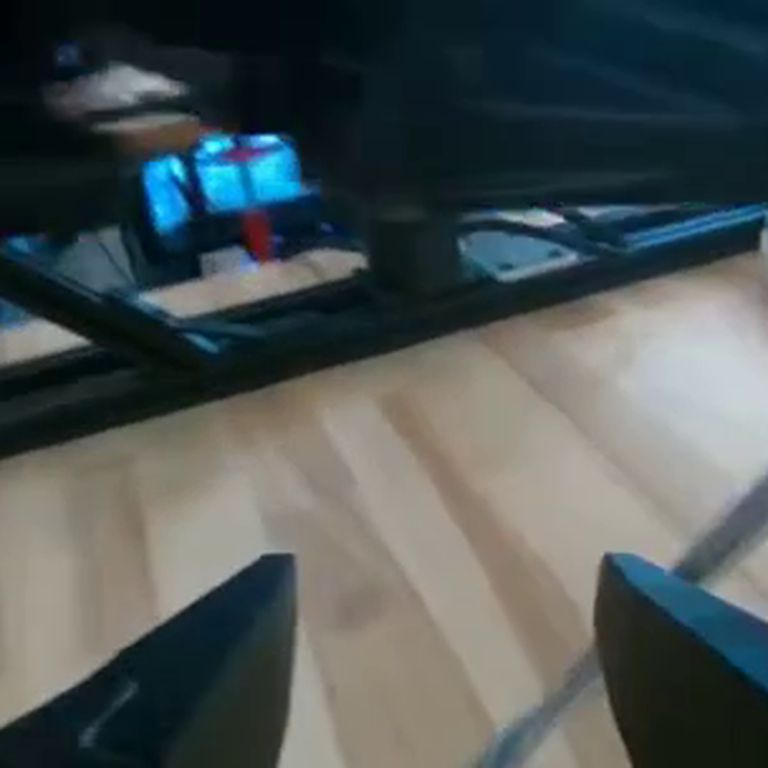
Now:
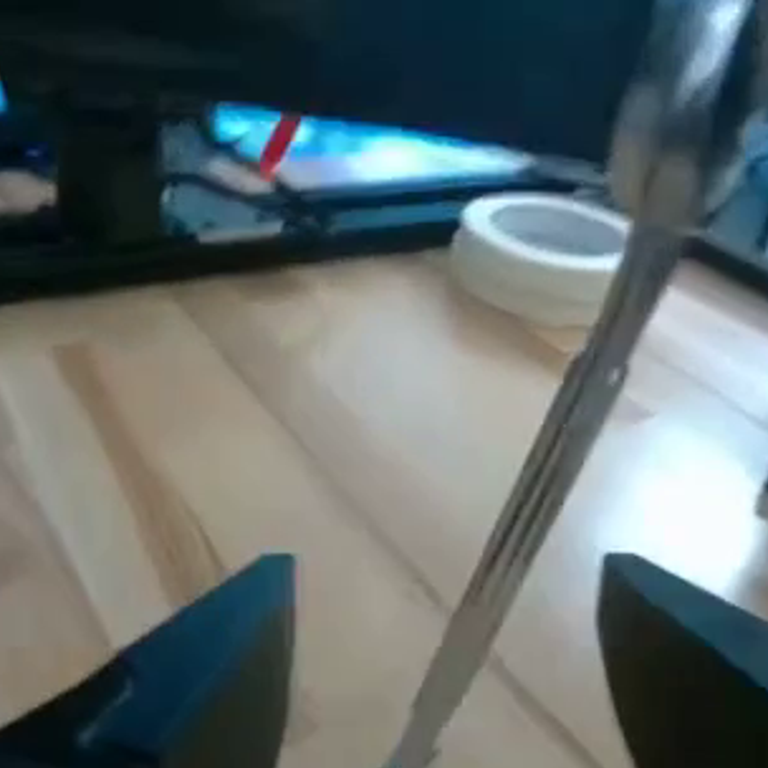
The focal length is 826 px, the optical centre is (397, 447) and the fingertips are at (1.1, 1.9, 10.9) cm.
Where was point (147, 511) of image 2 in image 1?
[481, 539]
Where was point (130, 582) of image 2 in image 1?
[476, 610]
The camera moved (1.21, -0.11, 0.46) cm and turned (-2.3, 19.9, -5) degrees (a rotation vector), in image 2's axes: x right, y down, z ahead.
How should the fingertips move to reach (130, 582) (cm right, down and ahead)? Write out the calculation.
Match in image 1: (476, 610)
Lens distortion: small
Corrected for the turn = (476, 610) rotated by (2.3, -19.9, 5) degrees = (171, 574)
Disparity in x = 171 - 130 = 41 px
Pixels from centre = 171 - 397 = -226 px
Depth = (focal length * move right - pixels from centre * move ahead) / disparity = (826 * 1.21 - (-226) * 0.46) / 41 = (999.46 - (-103.96)) / 41 = 1103.42 / 41 = 26.9 cm
Right of the camera = (x - centre x) * depth / focal length = (130 - 397) * 26.9 / 826 = -8.7 cm
Down from the camera = (y - centre y) * depth / focal length = (582 - 447) * 26.9 / 826 = 4.4 cm
Offset = (right, down, depth) - fingertips = (-8.7, 4.4, 26.9) - (1.1, 1.9, 10.9) = (-9.8, 2.5, 16.0) cm
Between the fingers? no
